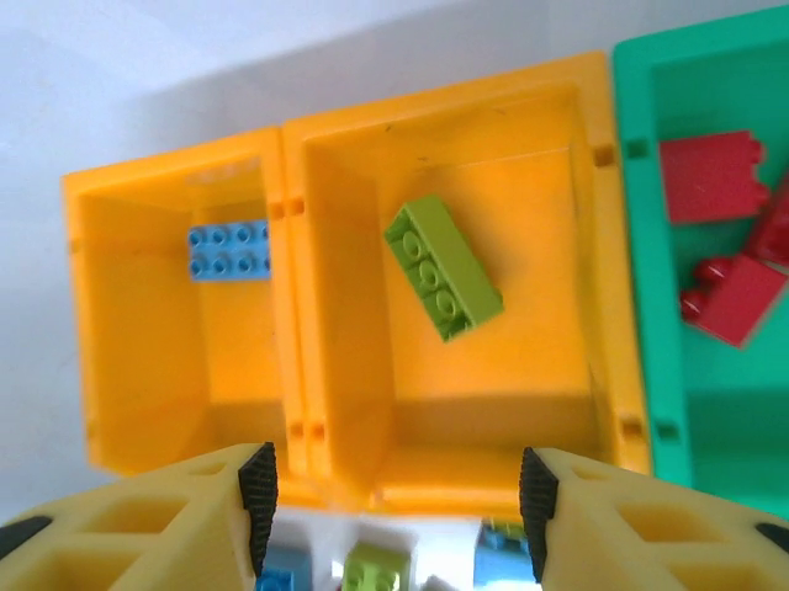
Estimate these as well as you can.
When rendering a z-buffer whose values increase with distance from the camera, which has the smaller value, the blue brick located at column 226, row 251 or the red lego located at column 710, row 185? the red lego
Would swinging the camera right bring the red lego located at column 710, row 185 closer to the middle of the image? yes
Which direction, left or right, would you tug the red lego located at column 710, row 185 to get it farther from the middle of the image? right
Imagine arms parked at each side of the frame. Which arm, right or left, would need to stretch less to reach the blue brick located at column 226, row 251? left
